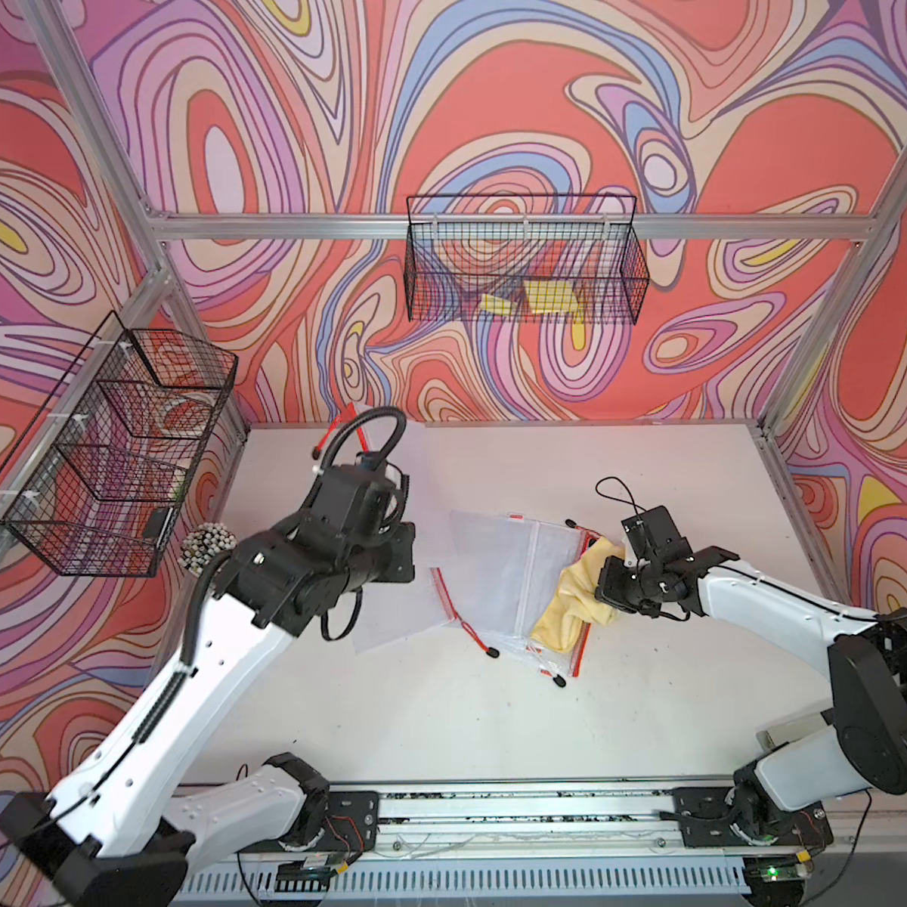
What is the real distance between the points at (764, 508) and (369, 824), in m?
0.890
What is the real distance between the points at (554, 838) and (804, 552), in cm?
68.4
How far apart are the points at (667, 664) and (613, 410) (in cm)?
57.3
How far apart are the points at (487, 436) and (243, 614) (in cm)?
86.5
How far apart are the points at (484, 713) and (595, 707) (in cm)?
17.2
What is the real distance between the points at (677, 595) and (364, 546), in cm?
37.7
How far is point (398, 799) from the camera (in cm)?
78.1
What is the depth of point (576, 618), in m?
0.886
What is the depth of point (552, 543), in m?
1.032
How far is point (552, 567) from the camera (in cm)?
100.6
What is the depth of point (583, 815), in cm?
76.6
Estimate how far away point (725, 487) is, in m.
1.122
